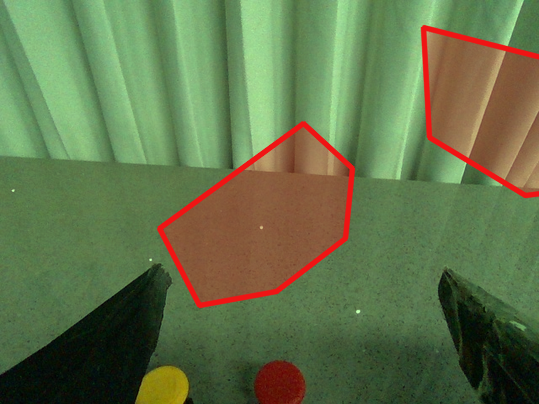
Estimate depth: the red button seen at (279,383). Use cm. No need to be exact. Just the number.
24
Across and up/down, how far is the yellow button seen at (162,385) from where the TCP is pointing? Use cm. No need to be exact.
9 left, then 17 down
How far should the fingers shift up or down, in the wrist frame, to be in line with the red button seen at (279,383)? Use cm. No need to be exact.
16 down
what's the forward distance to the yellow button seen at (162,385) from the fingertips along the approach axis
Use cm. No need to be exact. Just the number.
7
